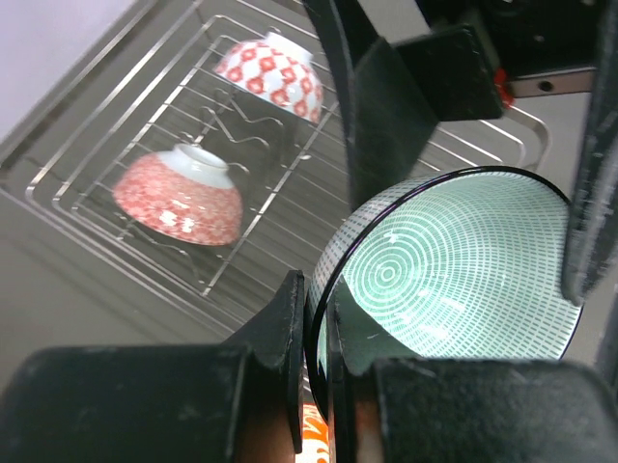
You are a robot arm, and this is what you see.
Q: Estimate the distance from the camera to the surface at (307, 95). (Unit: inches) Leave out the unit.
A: 14.0
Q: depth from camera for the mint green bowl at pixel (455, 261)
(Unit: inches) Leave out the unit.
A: 6.6
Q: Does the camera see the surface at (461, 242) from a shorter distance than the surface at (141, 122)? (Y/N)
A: Y
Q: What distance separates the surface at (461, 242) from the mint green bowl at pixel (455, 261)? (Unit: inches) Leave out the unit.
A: 0.4
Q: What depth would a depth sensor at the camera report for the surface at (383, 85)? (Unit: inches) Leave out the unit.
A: 6.9
